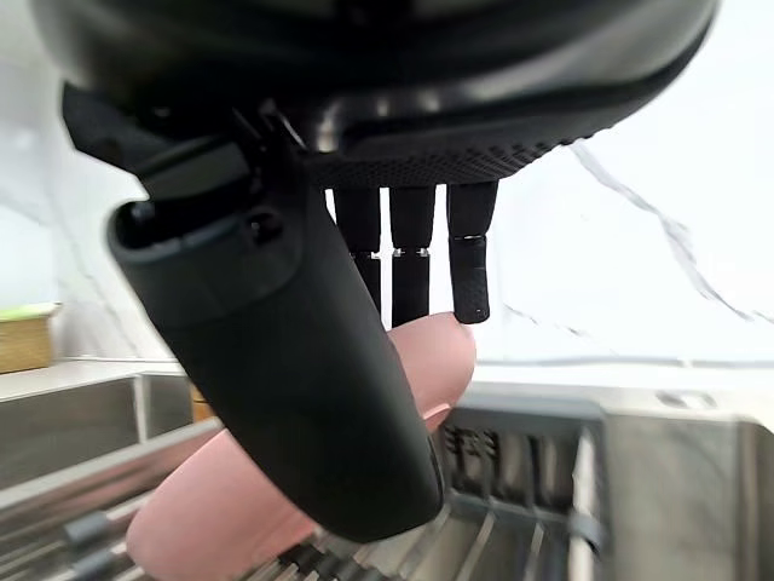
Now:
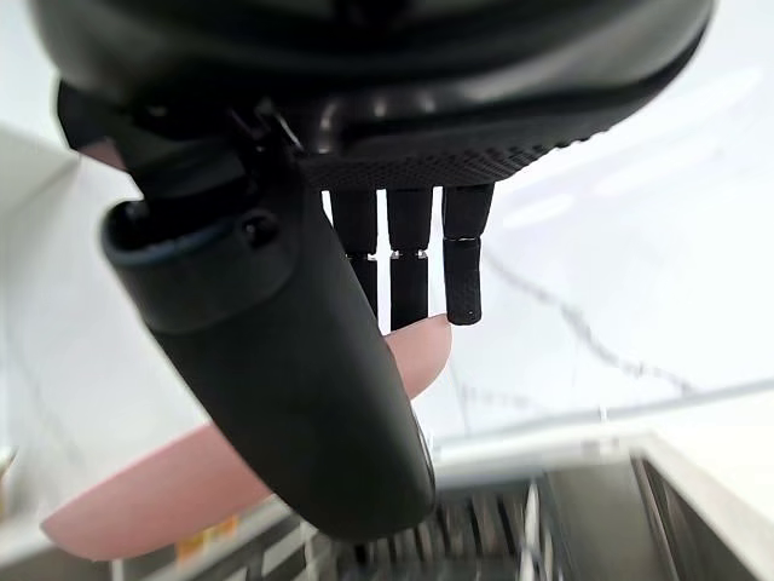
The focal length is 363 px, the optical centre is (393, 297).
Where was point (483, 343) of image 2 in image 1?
[545, 254]
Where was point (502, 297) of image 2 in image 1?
[585, 197]
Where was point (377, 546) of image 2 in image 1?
hidden
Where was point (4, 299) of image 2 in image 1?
[42, 151]
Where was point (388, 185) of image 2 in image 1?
on the gripper
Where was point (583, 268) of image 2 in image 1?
[713, 168]
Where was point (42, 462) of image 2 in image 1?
[86, 316]
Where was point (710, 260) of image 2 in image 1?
out of view
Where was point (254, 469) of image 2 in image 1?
on the gripper
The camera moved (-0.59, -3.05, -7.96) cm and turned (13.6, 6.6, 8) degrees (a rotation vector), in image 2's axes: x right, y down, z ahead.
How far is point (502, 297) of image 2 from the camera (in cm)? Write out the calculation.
In image 1: (585, 197)
Lens distortion: small
Corrected for the turn = (585, 197) rotated by (-13.6, -6.6, -8) degrees = (519, 268)
Disparity in y = 268 − 297 = -29 px
Pixels from centre = 268 − 297 = -29 px
Depth = (focal length × move down − pixels from centre × move ahead) / disparity = (363 × (-3.05) − (-29) × (-7.96)) / (-29) = (-1107.15 − 230.84) / (-29) = -1337.99 / (-29) = 46.1 cm
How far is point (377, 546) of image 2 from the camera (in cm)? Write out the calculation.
In image 1: hidden, so can't triangulate
Depth ≈ 30.7 cm
